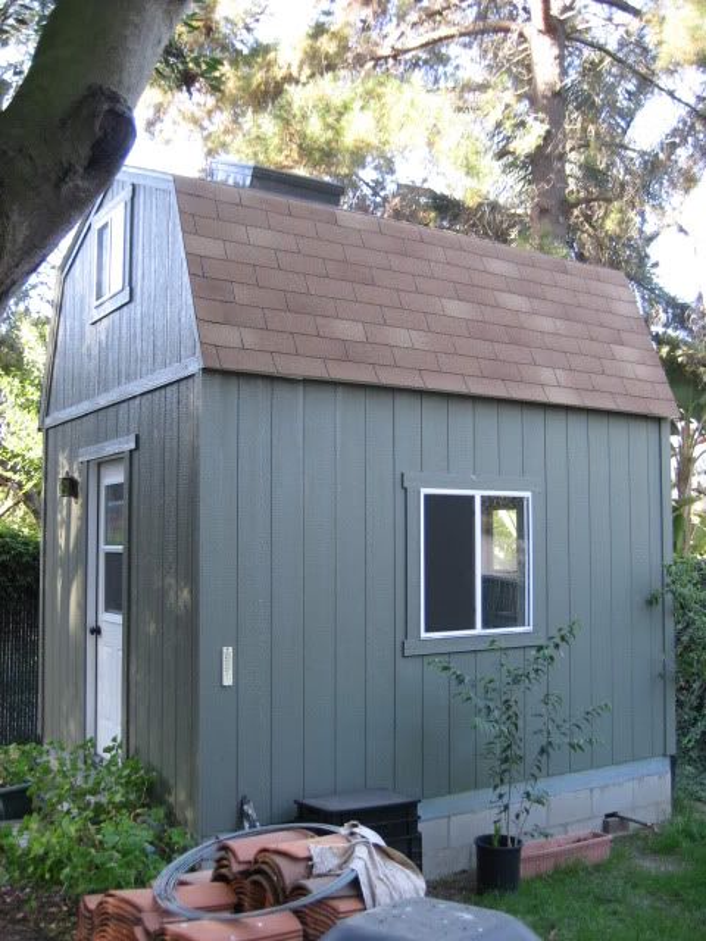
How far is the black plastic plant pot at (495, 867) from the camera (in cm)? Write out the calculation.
Endpoints: (498, 835), (498, 892)
True size ≈ 34.0 cm
Apparent size = 892 - 835 = 57 px
Focal length ≈ 1060 px
Depth = focal length × true size / apparent size = 1060 × 34.0 / 57 = 632.3 cm
